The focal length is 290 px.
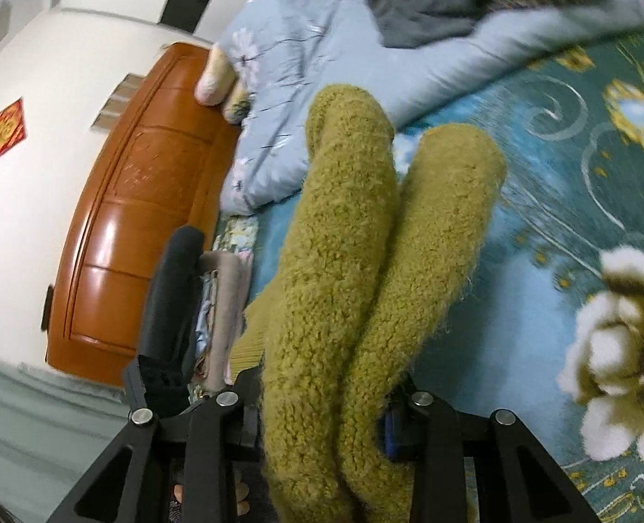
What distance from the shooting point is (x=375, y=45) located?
380mm

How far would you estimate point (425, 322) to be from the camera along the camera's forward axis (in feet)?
0.253

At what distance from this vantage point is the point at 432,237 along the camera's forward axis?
0.263 feet

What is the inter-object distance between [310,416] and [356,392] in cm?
1.5

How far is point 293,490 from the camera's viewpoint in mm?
61

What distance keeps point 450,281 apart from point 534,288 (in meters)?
0.154

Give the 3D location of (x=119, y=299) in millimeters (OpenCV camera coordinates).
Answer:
(-739, 132, 826)

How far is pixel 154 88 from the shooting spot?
95.9 cm

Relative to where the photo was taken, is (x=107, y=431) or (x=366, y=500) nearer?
(x=366, y=500)

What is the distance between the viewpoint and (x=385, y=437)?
0.070 m

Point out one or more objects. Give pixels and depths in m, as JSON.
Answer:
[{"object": "wooden headboard", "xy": [136, 213], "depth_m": 0.895}]

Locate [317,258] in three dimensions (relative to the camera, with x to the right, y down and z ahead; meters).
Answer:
(-0.001, -0.001, 0.077)

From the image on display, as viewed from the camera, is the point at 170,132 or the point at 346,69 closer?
the point at 346,69

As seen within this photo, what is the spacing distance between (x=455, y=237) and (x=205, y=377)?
0.589 meters

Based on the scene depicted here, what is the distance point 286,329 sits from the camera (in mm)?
74

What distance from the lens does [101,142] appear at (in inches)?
36.74

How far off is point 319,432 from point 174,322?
51.7cm
